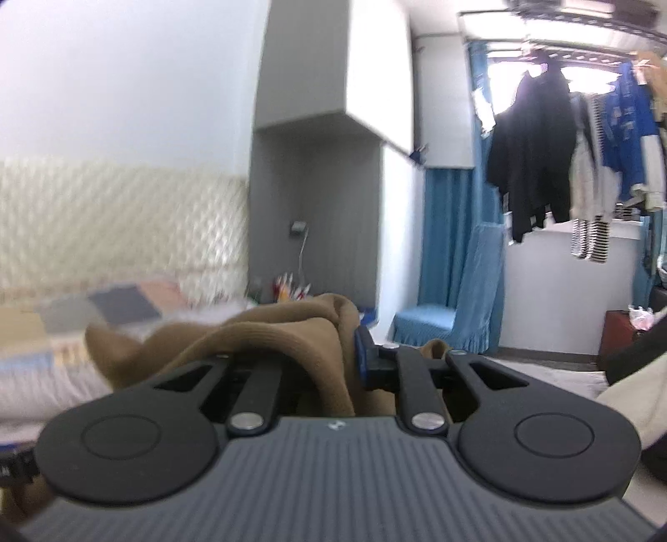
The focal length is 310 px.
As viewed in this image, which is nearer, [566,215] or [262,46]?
[566,215]

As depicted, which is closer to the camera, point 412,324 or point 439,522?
point 439,522

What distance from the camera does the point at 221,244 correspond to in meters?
1.195

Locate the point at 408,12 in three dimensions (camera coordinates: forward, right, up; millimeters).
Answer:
(1649, 492, 1812)

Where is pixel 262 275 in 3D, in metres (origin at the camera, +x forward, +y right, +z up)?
(1.427, -0.364, -0.051)

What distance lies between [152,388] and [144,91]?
4.288ft

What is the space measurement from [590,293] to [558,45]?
62.23 inches

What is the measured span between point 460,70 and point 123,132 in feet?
7.009

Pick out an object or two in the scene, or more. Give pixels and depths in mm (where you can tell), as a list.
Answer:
- cloth [288, 334]
- window [506, 85]
- grey cupboard [325, 188]: 1583 mm

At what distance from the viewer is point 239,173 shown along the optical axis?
136.7 centimetres

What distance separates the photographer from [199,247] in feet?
3.605

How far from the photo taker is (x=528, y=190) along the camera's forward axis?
1.062 metres

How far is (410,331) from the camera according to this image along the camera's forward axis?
62.13 inches

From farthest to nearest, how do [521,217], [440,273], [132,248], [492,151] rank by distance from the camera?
[440,273], [492,151], [521,217], [132,248]

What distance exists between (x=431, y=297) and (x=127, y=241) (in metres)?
1.766

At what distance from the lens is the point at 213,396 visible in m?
0.067

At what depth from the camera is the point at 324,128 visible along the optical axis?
130.7 centimetres

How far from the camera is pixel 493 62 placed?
5.527 ft
